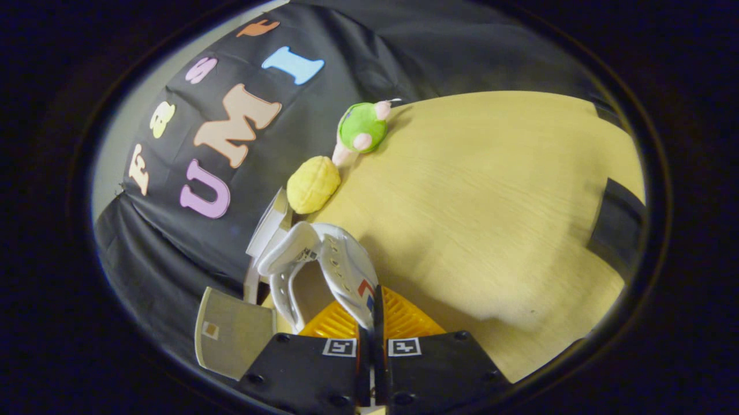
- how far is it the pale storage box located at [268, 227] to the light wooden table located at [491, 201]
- 464 mm.
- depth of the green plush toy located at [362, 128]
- 368 mm.
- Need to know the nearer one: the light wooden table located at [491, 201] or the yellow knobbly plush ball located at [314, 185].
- The light wooden table.
